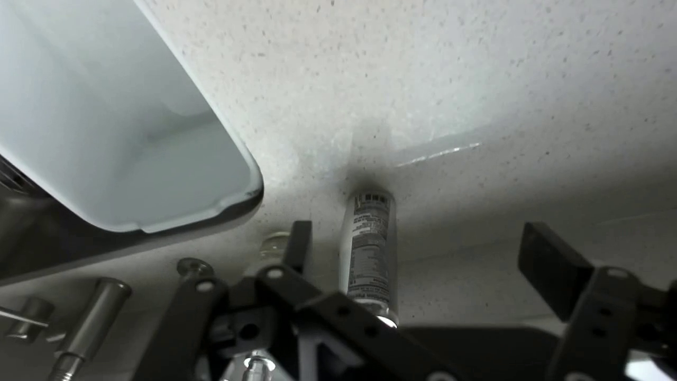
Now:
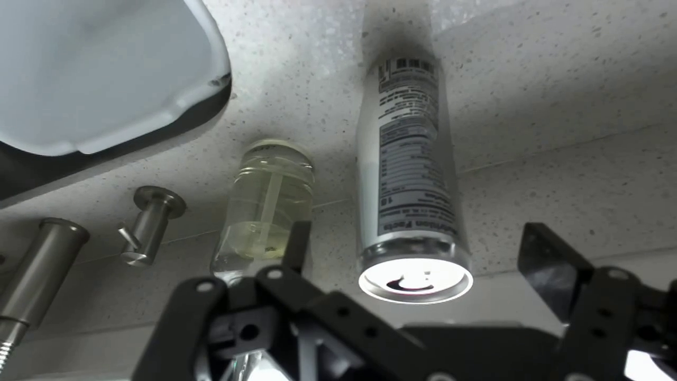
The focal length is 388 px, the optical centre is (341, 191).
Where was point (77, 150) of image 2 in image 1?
[140, 229]
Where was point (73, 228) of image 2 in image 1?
[121, 286]
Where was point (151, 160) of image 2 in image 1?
[196, 240]
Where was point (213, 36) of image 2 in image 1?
[254, 169]
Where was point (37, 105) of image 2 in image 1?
[112, 194]
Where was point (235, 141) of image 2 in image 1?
[258, 232]
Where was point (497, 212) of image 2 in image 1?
[432, 289]
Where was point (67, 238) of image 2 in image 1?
[116, 293]
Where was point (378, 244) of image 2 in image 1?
hidden
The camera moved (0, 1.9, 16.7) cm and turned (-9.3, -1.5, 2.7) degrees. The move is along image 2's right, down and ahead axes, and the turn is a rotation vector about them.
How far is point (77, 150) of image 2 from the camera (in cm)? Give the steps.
In image 1: (140, 229)
Lens distortion: small
Corrected for the turn = (140, 229) rotated by (9.3, 1.5, -2.7) degrees = (154, 175)
Disparity in x = 154 - 77 = 77 px
Pixels from centre = 154 - 341 = -187 px
Depth = (focal length · move right - pixels from centre · move ahead) / disparity = (388 · 0 - (-187) · 16.7) / 77 = (0 - (-3122.9)) / 77 = 3122.9 / 77 = 40.6 cm
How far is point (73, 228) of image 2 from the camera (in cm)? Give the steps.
In image 1: (121, 286)
Lens distortion: small
Corrected for the turn = (121, 286) rotated by (9.3, 1.5, -2.7) degrees = (143, 230)
Disparity in x = 143 - 73 = 70 px
Pixels from centre = 143 - 341 = -198 px
Depth = (focal length · move right - pixels from centre · move ahead) / disparity = (388 · 0 - (-198) · 16.7) / 70 = (0 - (-3306.6)) / 70 = 3306.6 / 70 = 47.2 cm
